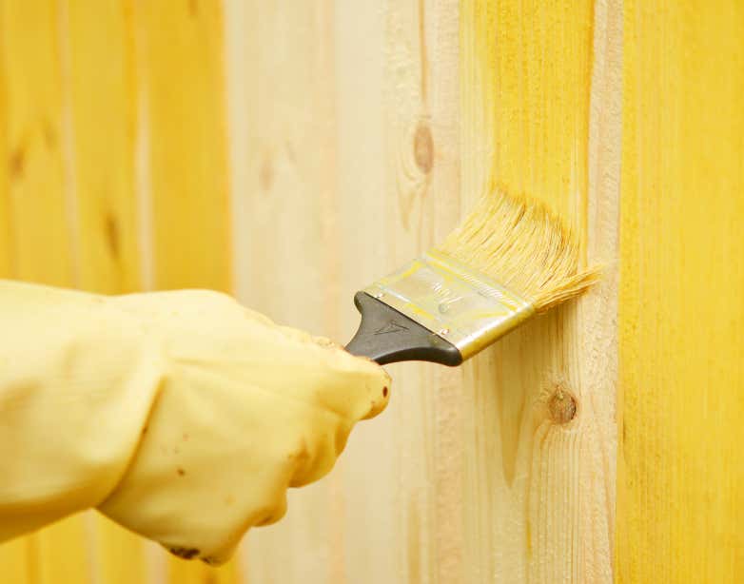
A ruler laid along the knot in wood seen at (423, 147) would read about 1.1 inches.
At full length, the paintbrush bristles seen at (521, 249) measures close to 2.7 inches.
Measured across, the paintbrush seen at (472, 284) comes to 2.1 inches.
The span of the metal ferrule seen at (452, 301) along its longest direction is 2.7 inches.
Side to side, the width of the knot in wood seen at (423, 147) is about 0.4 inches.
